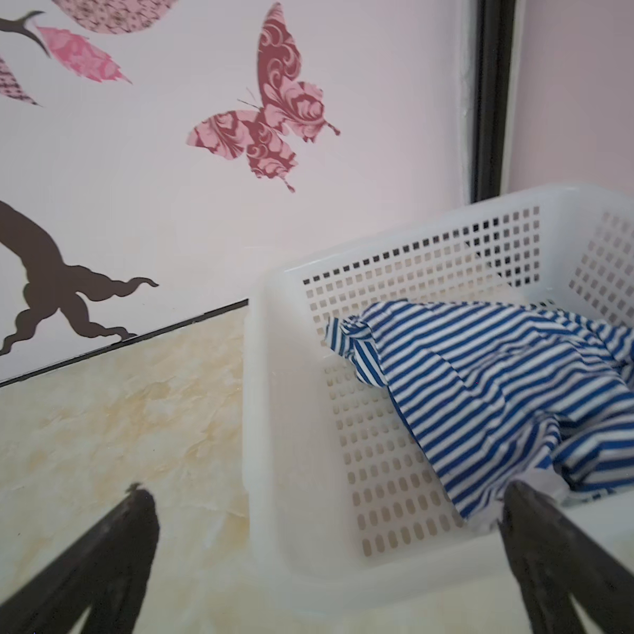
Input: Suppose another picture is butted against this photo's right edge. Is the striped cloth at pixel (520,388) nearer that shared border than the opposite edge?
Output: yes
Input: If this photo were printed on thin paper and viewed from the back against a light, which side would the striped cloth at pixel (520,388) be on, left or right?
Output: left
